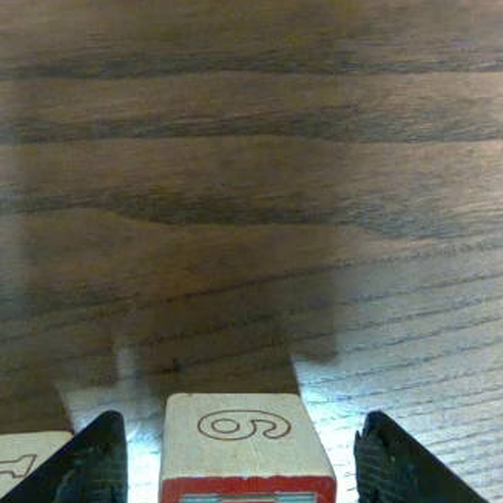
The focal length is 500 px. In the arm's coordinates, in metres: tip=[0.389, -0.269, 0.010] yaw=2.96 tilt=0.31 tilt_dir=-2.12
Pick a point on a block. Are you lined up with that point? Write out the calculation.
Block: at (246, 472)
Spot straight below the gripper: (233, 441)
Error right in the image: about 0.001 m
Error up in the image: about 0.001 m
Image right, in the arm's axes = (cos(yaw), sin(yaw)) = (cos(2.96), sin(2.96)) = (-0.984, 0.181)
Image up, in the arm's axes = (-sin(yaw), cos(yaw)) = (-0.181, -0.984)
Move = error right * image right + error up * image up = 0.001 * (-0.984, 0.181) + 0.001 * (-0.181, -0.984) = (-0.001, -0.001) m
Target = tip + move = (0.389, -0.269) + (-0.001, -0.001) = (0.388, -0.270) m
Distance to move = sqrt((-0.001)^2 + (-0.001)^2) = 0.001 m
Lined up (within 0.02 m)? 0.001 < 0.02, so yes
